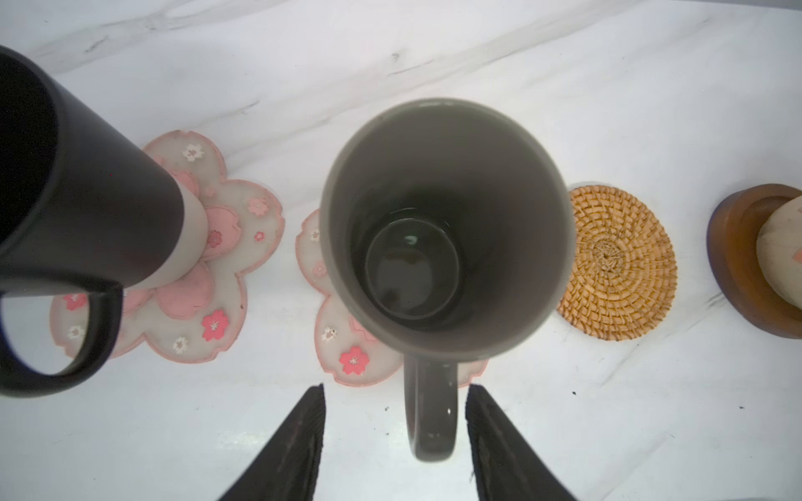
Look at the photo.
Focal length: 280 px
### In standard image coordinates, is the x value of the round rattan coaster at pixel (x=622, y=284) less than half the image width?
no

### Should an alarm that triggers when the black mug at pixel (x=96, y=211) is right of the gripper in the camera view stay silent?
yes

